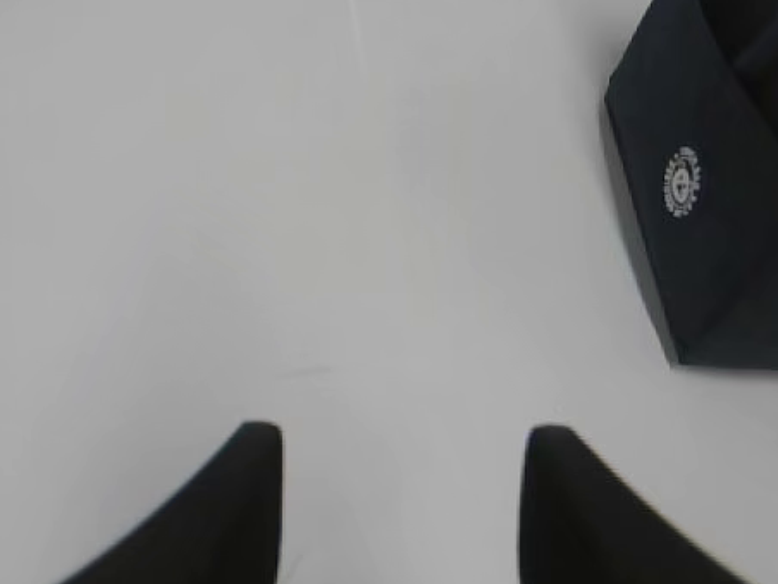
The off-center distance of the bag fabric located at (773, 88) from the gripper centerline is 0.159 m to the right.
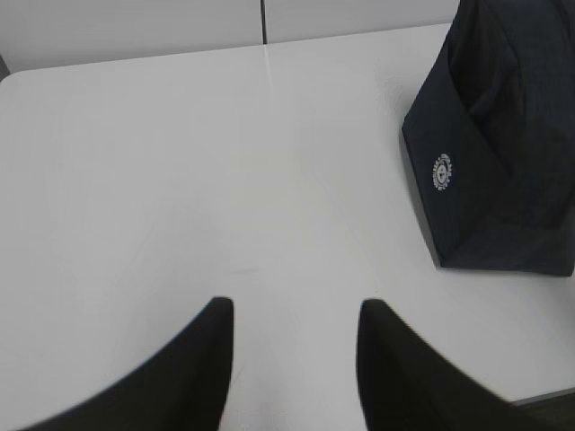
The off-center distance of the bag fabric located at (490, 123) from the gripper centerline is 0.158 m to the right.
